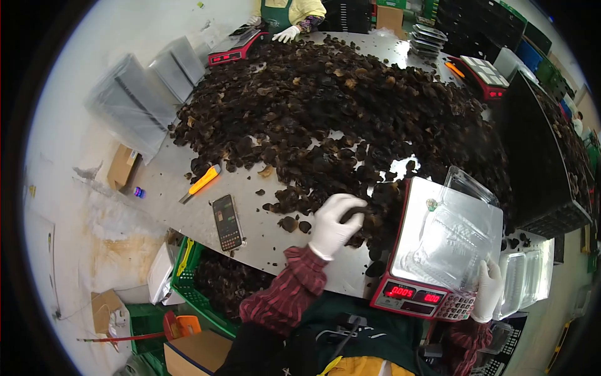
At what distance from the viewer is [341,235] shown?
0.334 metres

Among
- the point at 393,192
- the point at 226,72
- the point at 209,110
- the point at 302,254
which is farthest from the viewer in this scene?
the point at 226,72

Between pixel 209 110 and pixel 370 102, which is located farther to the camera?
pixel 209 110

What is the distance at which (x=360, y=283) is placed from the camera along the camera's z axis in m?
0.431

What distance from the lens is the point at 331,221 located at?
330 mm

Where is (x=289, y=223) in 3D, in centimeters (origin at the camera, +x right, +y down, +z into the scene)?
(-7.3, 6.7, 48.6)

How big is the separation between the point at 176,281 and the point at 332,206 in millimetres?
945

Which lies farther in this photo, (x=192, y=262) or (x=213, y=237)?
(x=192, y=262)

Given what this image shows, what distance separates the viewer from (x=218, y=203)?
53.3 centimetres

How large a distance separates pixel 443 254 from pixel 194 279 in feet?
3.708

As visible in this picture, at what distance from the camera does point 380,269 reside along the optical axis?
418mm

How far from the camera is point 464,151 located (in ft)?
1.489

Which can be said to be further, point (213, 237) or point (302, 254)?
point (213, 237)

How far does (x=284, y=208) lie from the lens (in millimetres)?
504

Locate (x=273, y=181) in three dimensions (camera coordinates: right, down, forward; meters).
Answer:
(-0.130, -0.047, 0.550)

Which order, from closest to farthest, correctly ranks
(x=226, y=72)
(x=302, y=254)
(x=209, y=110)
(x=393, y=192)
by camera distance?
(x=302, y=254) < (x=393, y=192) < (x=209, y=110) < (x=226, y=72)

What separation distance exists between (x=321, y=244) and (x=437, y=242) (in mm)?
245

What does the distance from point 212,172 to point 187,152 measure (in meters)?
0.227

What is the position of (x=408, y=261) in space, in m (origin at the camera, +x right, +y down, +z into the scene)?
(0.179, 0.125, 0.335)

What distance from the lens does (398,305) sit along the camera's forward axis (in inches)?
14.18

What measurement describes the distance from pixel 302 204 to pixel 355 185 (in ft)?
0.480

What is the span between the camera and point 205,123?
1.835 feet

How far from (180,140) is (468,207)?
1054 mm
